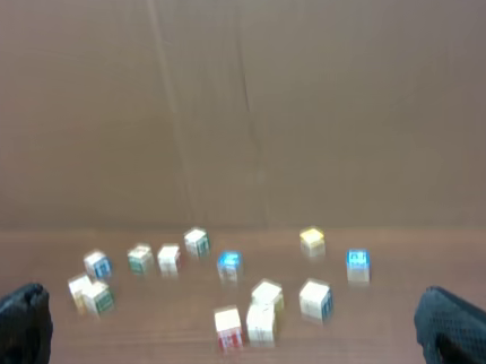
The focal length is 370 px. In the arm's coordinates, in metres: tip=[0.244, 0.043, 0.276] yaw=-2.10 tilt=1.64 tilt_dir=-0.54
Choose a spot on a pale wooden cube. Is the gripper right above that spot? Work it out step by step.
Pale wooden cube: at (228, 328)
Spot straight below the gripper: below the picture
Offset right in the picture ≈ -0.058 m
Offset up in the picture ≈ 0.260 m
Picture right, in the arm's axes = (cos(yaw), sin(yaw)) = (cos(-2.10), sin(-2.10)) = (-0.505, -0.863)
Picture up, in the arm's axes = (-sin(yaw), cos(yaw)) = (0.863, -0.505)
Move = offset right * picture right + offset up * picture up = -0.058 * (-0.505, -0.863) + 0.260 * (0.863, -0.505) = (0.254, -0.081) m
New position = tip + move = (0.244, 0.043) + (0.254, -0.081) = (0.498, -0.038) m
Distance to move = sqrt(0.254^2 + (-0.081)^2) = 0.267 m
Lined up (within 0.02 m)? 0.267 >= 0.02, so no
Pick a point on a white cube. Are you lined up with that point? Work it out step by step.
White cube: at (317, 299)
Spot straight below the gripper: below the picture
Offset right in the picture ≈ 0.051 m
Offset up in the picture ≈ 0.294 m
Picture right, in the arm's axes = (cos(yaw), sin(yaw)) = (cos(-2.10), sin(-2.10)) = (-0.505, -0.863)
Picture up, in the arm's axes = (-sin(yaw), cos(yaw)) = (0.863, -0.505)
Move = offset right * picture right + offset up * picture up = 0.051 * (-0.505, -0.863) + 0.294 * (0.863, -0.505) = (0.228, -0.192) m
New position = tip + move = (0.244, 0.043) + (0.228, -0.192) = (0.472, -0.149) m
Distance to move = sqrt(0.228^2 + (-0.192)^2) = 0.298 m
Lined up (within 0.02 m)? 0.298 >= 0.02, so no
